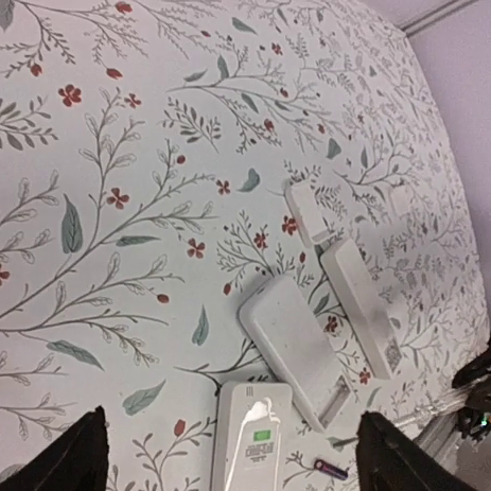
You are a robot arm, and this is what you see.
Up or down in my own frame, to aim at the dark purple battery?
down
In the left-right direction, how far is the dark purple battery from the fingers in inches?
3.2 inches to the right
Range to the dark purple battery in inches?
~10.7 inches
